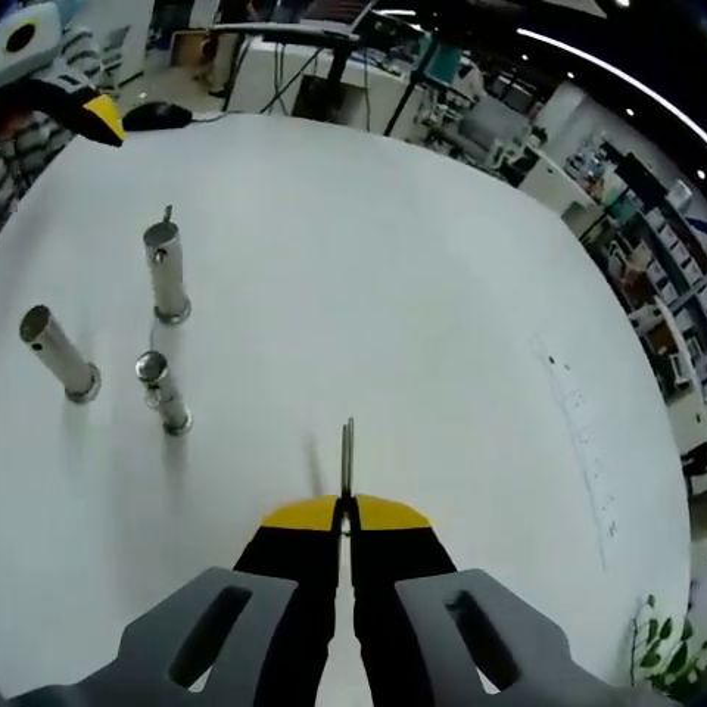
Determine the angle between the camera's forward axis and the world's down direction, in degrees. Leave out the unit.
37
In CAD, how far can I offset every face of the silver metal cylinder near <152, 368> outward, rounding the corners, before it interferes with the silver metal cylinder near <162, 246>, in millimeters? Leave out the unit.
53
